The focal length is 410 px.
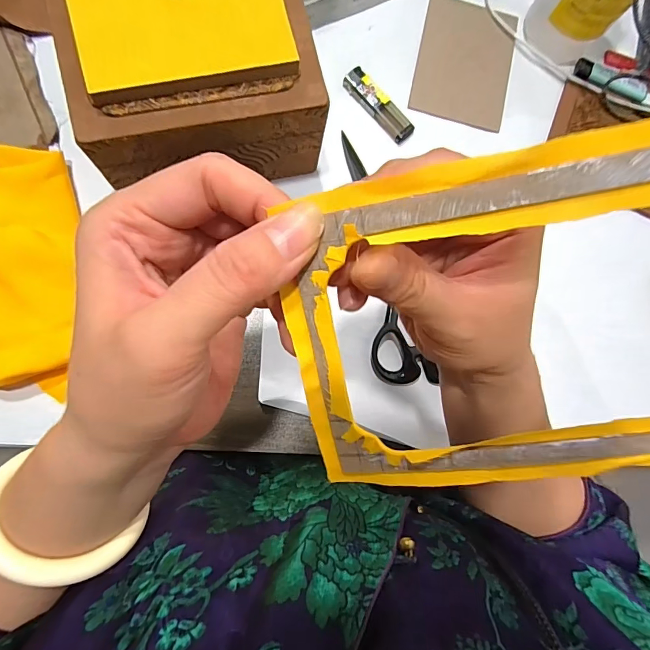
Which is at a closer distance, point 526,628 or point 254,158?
point 526,628

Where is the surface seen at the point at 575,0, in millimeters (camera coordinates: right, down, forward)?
(230, -297, 389)

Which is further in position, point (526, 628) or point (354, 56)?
point (354, 56)

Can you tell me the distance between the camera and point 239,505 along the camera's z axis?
281mm

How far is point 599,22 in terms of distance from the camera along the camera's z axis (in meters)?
0.400

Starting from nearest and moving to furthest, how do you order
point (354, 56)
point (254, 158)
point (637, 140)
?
point (637, 140)
point (254, 158)
point (354, 56)

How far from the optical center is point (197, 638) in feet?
0.584

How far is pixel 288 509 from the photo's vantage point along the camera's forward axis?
276mm

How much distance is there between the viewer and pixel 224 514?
0.852 ft

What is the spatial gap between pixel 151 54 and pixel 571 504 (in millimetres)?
423

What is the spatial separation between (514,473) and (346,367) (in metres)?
0.235

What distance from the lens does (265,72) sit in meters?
0.299

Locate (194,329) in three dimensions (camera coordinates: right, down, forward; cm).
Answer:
(-3.7, 0.2, 11.7)

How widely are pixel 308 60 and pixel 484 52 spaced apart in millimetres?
240

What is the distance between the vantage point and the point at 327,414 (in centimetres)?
15.3

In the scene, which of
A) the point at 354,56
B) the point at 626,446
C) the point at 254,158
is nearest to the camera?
the point at 626,446

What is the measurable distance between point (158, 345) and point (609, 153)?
0.135 m

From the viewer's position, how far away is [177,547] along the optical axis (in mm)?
220

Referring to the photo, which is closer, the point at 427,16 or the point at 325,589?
the point at 325,589

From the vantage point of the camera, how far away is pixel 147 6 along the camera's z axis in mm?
285

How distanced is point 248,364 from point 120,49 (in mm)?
243

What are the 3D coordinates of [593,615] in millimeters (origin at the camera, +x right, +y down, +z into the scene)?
(139, 151, 205)

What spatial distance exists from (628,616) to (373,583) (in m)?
0.142
